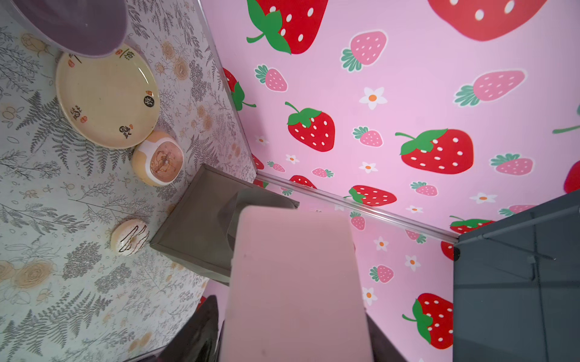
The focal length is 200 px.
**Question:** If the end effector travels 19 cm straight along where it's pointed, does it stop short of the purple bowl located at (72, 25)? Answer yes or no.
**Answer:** Yes

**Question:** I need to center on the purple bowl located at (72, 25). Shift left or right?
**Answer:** left

